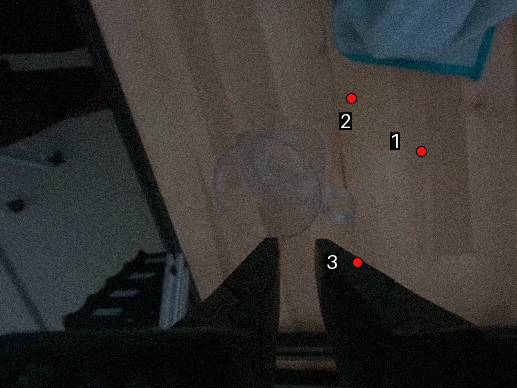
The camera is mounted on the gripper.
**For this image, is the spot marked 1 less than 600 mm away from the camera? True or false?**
True.

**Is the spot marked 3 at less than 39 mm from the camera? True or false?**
False.

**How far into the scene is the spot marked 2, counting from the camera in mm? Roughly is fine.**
267 mm.

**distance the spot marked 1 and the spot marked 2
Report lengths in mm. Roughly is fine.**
68 mm.

